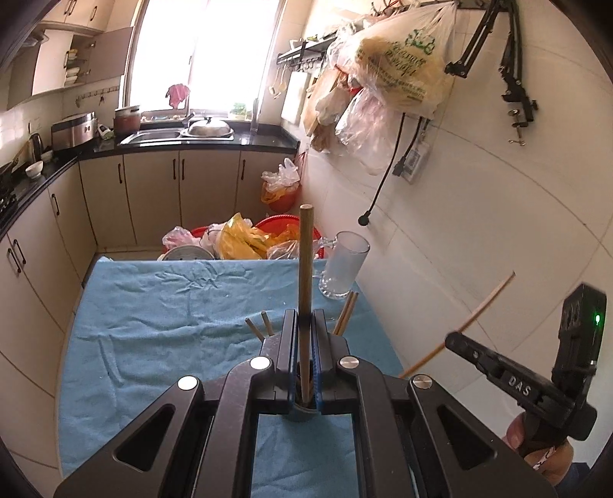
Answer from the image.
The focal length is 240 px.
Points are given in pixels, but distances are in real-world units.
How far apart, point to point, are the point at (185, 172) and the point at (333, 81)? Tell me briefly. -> About 95.2 centimeters apart.
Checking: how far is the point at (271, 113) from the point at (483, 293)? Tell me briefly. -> Estimated: 176.2 centimeters.
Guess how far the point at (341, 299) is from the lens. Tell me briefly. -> The point at (341, 299) sits about 56.8 centimeters away.
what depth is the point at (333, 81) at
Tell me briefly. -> 72.5 centimeters, roughly.
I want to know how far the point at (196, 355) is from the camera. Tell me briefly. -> Maybe 36.6 centimeters.
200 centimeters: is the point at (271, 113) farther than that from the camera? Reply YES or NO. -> NO
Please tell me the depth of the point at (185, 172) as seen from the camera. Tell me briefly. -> About 119.4 centimeters.
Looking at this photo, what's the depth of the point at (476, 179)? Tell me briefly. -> 37.6 centimeters, roughly.
